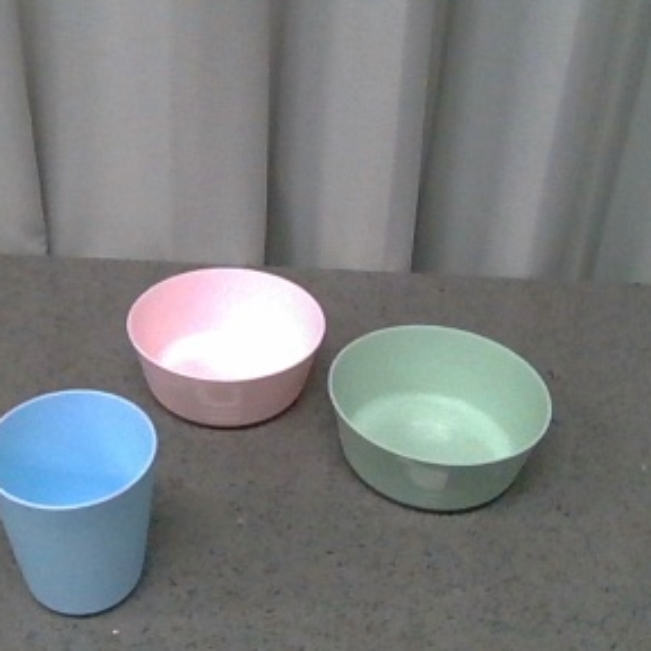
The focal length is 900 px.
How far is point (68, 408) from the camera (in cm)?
42.9
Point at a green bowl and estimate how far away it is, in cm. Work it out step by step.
Position in the image: (446, 410)
Edges: (337, 418), (550, 418)
Span in pixels = 550 − 337 = 213 px
Physical span ≈ 11.6 cm
Depth = focal length × physical span / span in pixels = 900 × 11.6 / 213 = 49.0 cm
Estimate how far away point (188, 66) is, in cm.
61.6
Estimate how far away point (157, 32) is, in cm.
60.8
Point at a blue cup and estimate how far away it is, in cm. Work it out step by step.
Position in the image: (68, 459)
Edges: (54, 608), (75, 392)
Span in pixels = √((75 − 54)² + (608 − 392)²) = 217 px
Physical span ≈ 9.8 cm
Depth = focal length × physical span / span in pixels = 900 × 9.8 / 217 = 40.6 cm
